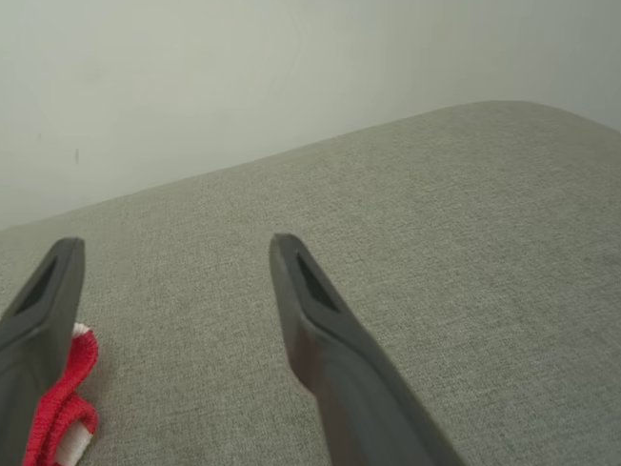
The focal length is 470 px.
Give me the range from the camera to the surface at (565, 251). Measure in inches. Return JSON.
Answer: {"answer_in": 10.4}
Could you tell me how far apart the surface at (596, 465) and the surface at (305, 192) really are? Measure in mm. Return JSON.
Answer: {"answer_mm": 222}
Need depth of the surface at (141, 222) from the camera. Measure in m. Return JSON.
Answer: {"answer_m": 0.332}
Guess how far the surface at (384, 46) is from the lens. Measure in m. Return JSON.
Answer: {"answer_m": 0.545}
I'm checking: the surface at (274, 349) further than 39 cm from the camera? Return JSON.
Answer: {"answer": false}
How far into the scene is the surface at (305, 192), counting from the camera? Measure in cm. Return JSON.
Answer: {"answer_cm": 34.3}
